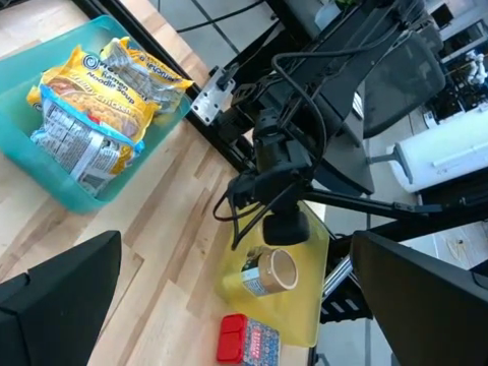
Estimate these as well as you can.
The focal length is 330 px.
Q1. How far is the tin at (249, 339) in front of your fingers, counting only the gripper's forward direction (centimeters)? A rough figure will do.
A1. around 26 centimeters

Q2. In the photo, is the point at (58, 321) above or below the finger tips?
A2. below

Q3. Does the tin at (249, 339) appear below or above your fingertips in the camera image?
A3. below

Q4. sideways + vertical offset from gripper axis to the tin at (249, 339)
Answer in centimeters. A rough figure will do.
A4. right: 4 centimeters, down: 30 centimeters

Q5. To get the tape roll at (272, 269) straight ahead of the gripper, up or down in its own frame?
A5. down

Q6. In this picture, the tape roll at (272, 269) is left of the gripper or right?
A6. right

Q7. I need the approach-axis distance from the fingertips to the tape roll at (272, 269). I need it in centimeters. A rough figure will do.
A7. around 28 centimeters

